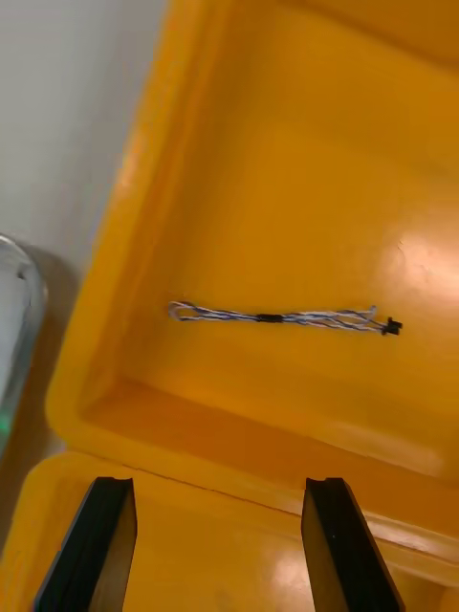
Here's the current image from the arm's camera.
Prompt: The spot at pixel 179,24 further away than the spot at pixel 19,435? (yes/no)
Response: No

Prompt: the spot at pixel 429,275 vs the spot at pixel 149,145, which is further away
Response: the spot at pixel 429,275

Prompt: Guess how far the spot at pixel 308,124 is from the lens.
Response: Estimated at 0.243 metres.

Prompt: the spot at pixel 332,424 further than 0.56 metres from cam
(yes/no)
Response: No

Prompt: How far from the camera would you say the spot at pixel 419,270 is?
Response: Its depth is about 0.259 metres.

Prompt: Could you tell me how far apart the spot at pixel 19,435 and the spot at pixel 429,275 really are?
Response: Around 0.309 metres, point to point.

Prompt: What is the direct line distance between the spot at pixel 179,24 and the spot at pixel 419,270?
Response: That's roughly 0.208 metres.

